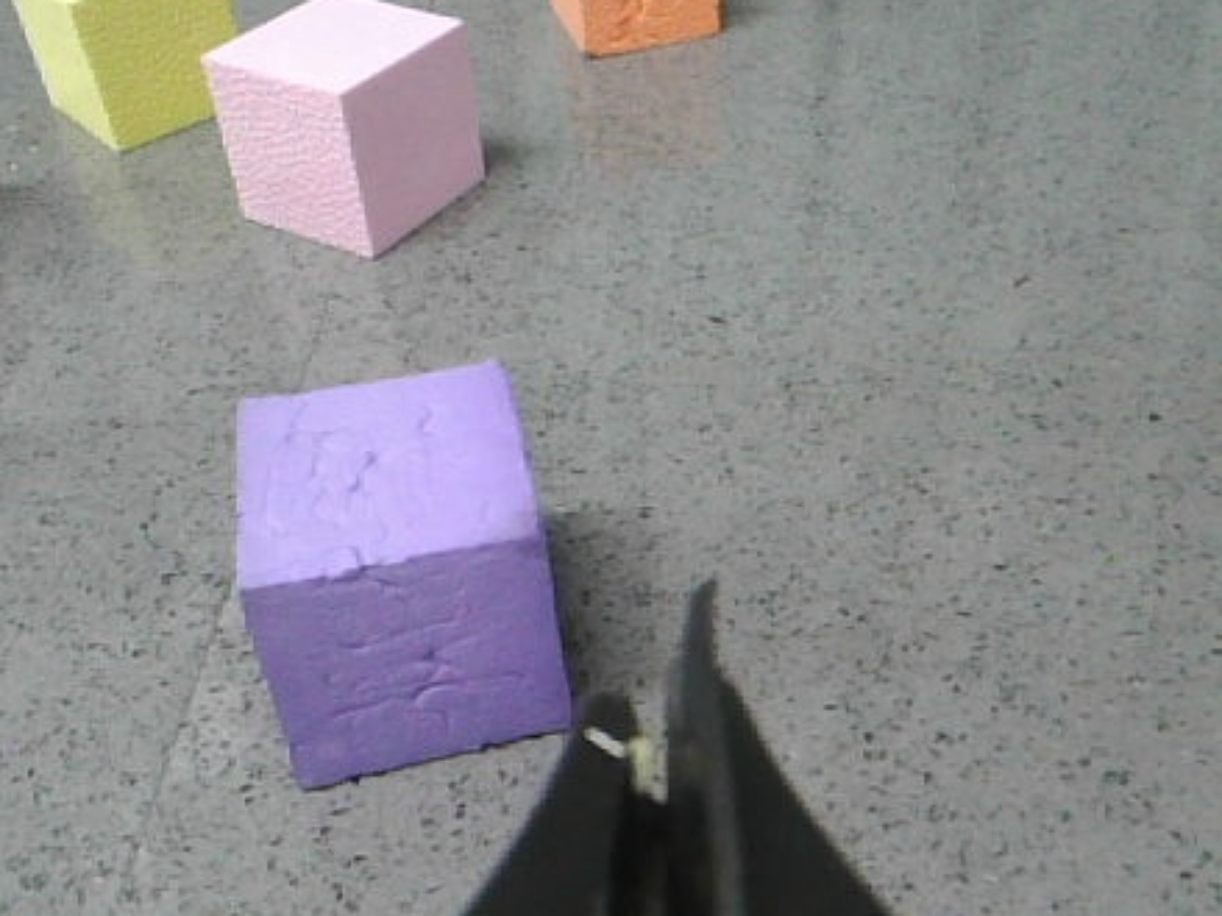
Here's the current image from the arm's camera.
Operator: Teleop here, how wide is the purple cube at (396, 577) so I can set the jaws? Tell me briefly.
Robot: Probably around 2.2 inches.
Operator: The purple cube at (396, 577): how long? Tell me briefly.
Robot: around 3.2 inches
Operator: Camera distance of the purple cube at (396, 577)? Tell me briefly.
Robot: That's 10.2 inches.
